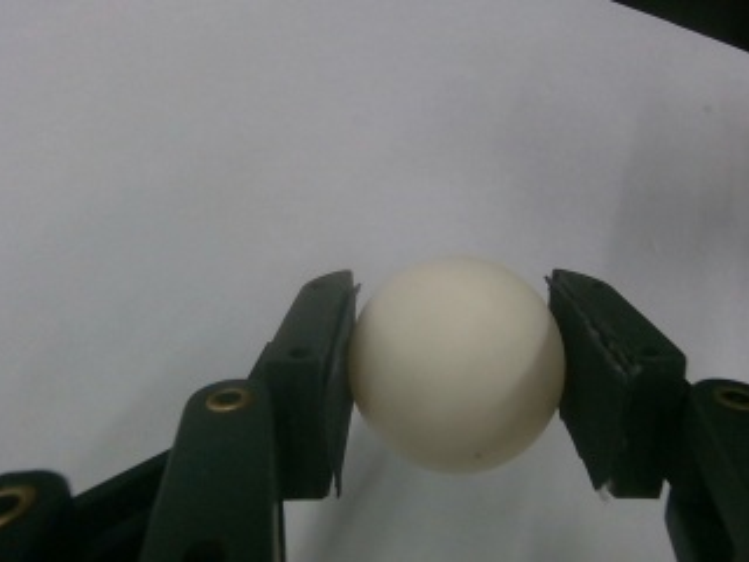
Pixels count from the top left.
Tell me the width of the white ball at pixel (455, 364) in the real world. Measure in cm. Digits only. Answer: 3
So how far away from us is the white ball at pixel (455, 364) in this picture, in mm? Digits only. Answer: 69
